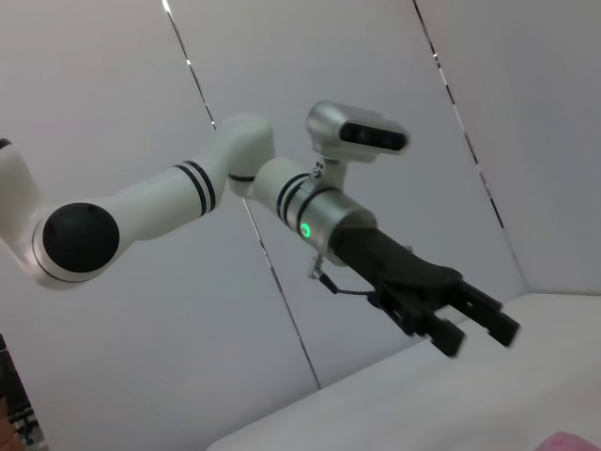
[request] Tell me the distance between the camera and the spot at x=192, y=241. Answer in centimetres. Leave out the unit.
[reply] 90.1
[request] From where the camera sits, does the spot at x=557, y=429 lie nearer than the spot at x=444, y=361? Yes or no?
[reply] yes
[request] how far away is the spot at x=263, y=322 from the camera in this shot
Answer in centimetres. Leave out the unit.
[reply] 91.9
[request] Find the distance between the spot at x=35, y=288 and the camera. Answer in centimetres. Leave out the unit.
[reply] 84.9
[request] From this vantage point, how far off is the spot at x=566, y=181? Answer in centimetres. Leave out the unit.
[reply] 82.0
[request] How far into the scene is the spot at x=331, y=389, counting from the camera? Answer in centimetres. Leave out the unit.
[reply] 89.9
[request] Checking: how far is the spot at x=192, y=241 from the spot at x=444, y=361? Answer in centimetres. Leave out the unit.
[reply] 42.3
